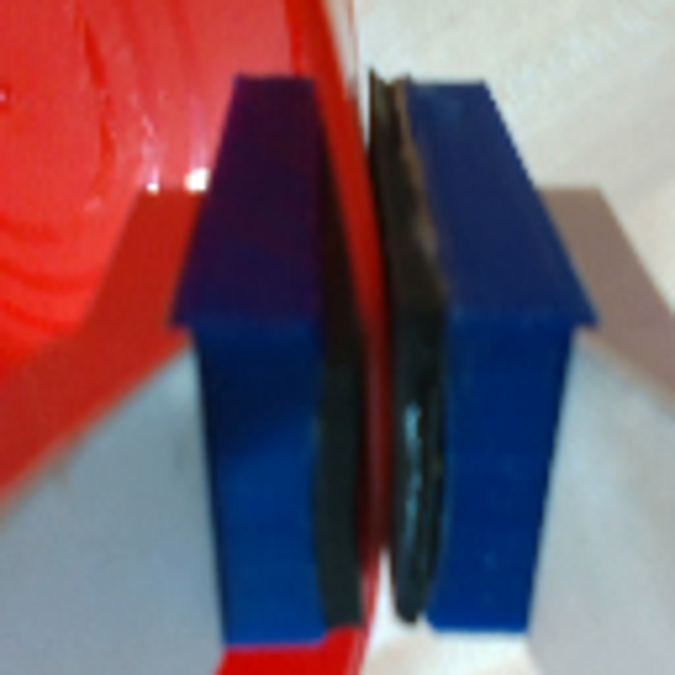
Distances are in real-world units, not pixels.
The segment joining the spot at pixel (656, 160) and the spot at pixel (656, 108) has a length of 1.2 cm.
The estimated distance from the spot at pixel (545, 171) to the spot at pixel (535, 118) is 1.2 cm.
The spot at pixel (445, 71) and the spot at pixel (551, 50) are 2.7 cm apart.
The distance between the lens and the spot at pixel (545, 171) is 18.2 cm.
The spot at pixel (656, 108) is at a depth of 17.6 cm.
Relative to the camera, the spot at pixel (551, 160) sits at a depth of 18.1 cm.
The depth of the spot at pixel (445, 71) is 16.8 cm.
